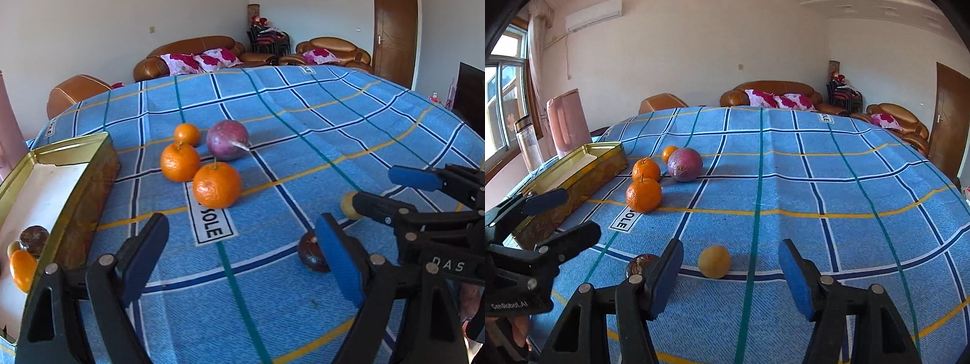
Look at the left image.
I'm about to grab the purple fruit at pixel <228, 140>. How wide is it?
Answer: 2.0 in
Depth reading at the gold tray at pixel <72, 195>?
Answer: 5.9 in
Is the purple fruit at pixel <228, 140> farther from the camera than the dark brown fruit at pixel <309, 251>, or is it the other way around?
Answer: The purple fruit
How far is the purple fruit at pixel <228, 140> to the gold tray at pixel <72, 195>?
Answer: 7.0 in
